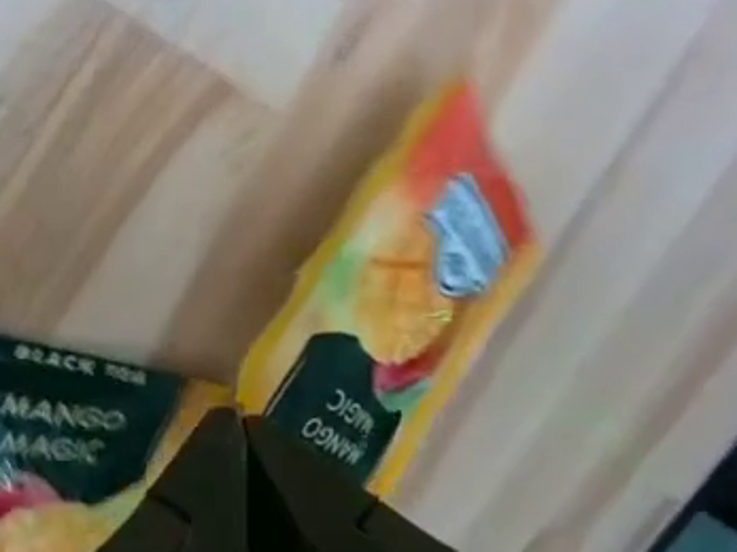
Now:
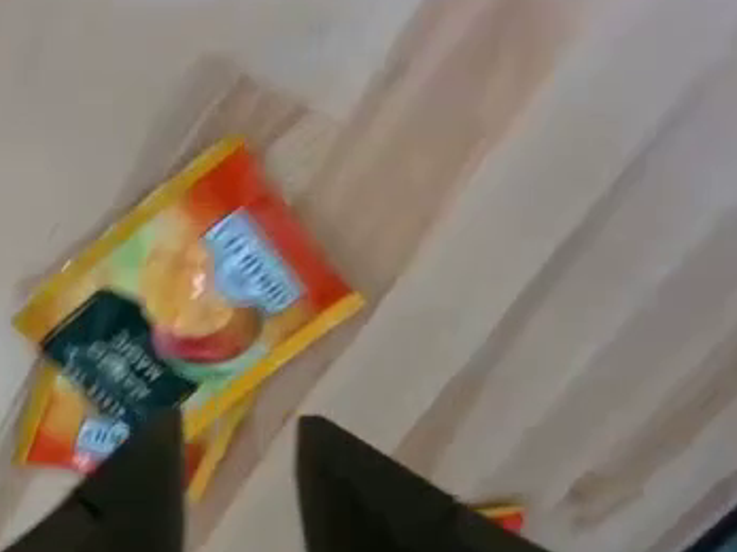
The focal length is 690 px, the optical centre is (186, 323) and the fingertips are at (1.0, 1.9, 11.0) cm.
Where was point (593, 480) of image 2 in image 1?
[544, 539]
